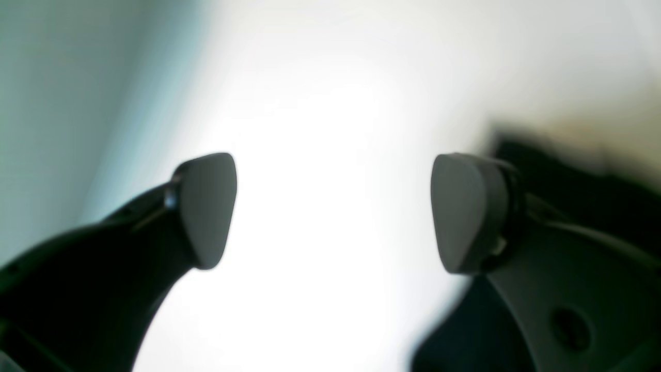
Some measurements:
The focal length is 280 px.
Question: The spot at pixel (455, 121) and the spot at pixel (271, 186): distance, in m? Number only.
Answer: 0.21

Question: The spot at pixel (387, 276) is how far from the camera, in m? Number only.
Answer: 0.26

Question: need distance the spot at pixel (387, 276) to the spot at pixel (570, 26)
In m, please. Number only.
Answer: 0.27

